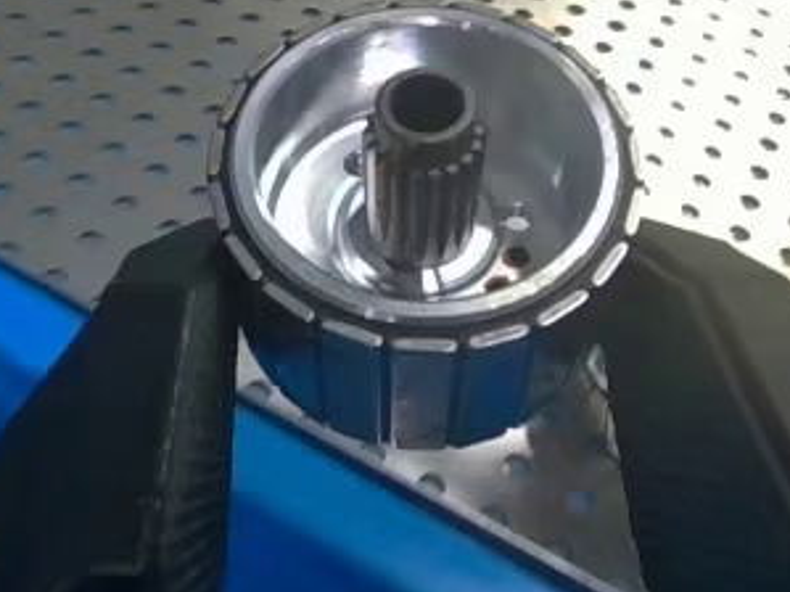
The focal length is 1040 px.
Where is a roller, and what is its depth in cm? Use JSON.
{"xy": [421, 215], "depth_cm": 8.8}
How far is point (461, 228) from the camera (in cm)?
9.0
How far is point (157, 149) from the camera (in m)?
0.300
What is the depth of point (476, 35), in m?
0.102
